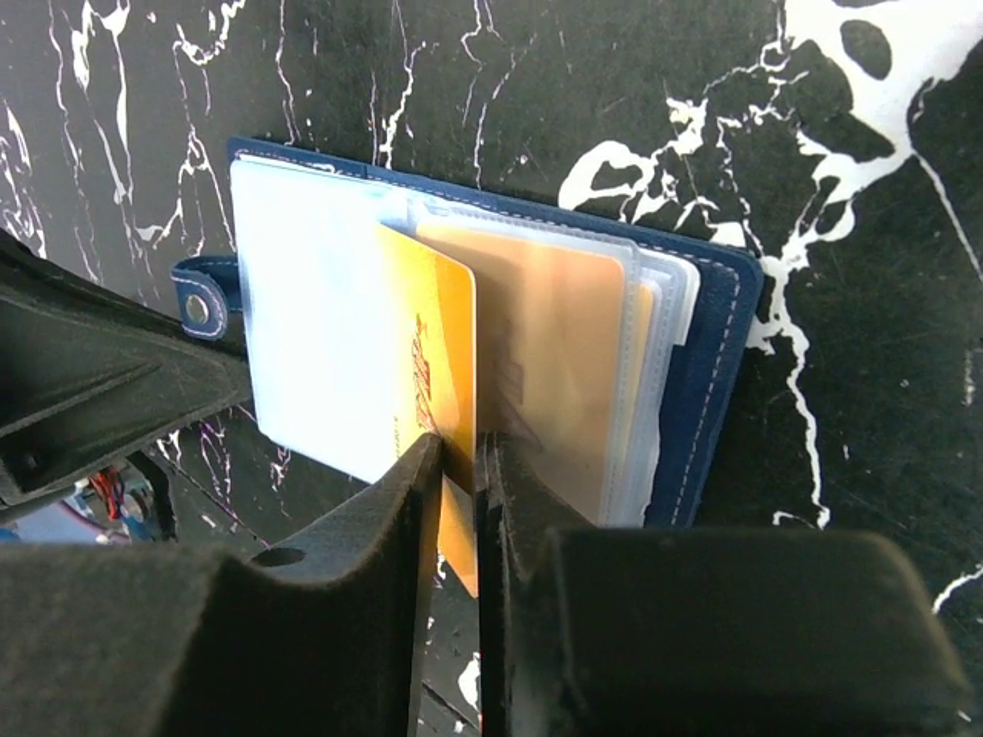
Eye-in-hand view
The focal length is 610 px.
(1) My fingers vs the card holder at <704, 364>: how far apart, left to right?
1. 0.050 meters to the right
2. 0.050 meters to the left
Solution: 1. 0.050 meters to the right
